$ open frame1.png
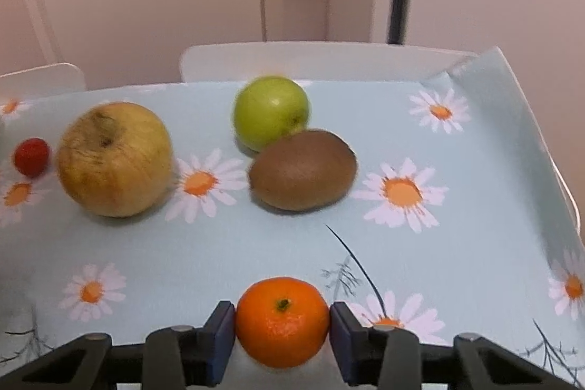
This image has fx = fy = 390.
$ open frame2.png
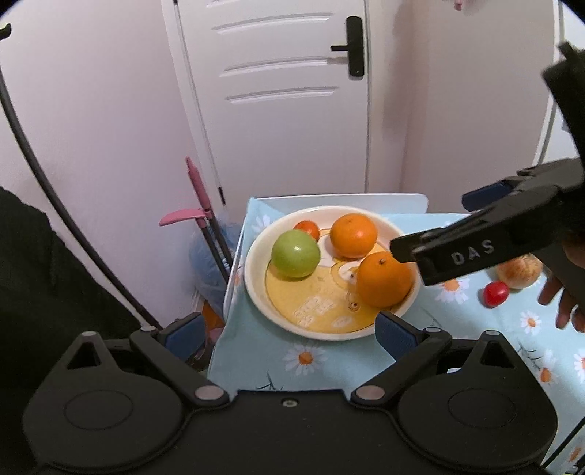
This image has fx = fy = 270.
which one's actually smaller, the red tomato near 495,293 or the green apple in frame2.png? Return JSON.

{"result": "red tomato"}

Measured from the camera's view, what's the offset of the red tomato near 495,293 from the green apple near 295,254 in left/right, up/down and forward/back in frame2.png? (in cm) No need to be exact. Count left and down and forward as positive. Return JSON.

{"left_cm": -24, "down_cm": 5, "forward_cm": -4}

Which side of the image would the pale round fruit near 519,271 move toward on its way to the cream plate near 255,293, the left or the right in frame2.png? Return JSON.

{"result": "left"}

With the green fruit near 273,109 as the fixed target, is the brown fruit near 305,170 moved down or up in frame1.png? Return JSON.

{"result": "up"}

